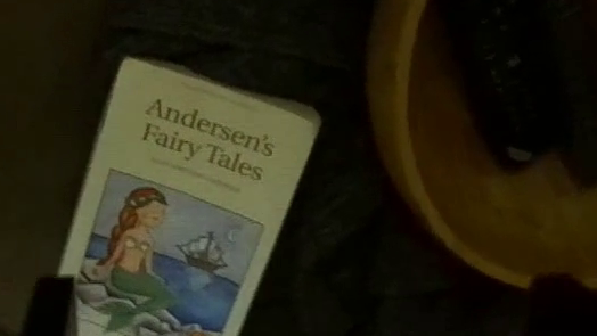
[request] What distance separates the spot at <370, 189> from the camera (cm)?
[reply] 53.6 cm
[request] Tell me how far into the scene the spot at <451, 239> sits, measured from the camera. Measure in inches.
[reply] 19.7 in
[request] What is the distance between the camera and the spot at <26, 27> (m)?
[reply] 0.511 m
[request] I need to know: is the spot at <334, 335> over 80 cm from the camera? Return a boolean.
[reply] False
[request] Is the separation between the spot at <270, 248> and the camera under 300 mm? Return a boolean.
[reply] False
